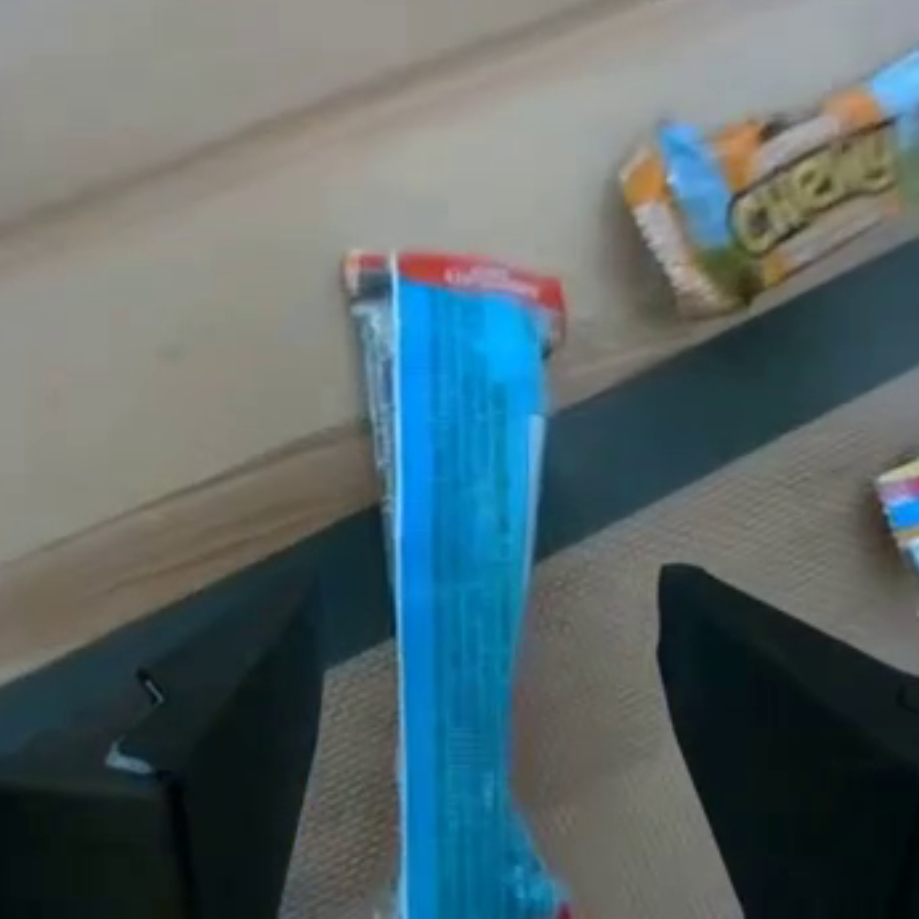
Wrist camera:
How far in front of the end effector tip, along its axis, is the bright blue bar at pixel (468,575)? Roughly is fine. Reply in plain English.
Depth-wise, along the approach, the bright blue bar at pixel (468,575) lies in front of the fingers by 3 cm.
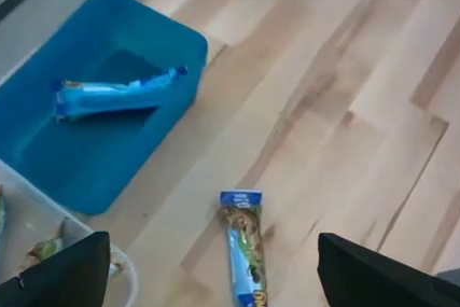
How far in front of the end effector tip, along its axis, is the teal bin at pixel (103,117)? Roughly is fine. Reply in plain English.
Depth-wise, along the approach, the teal bin at pixel (103,117) lies in front of the fingers by 26 cm.
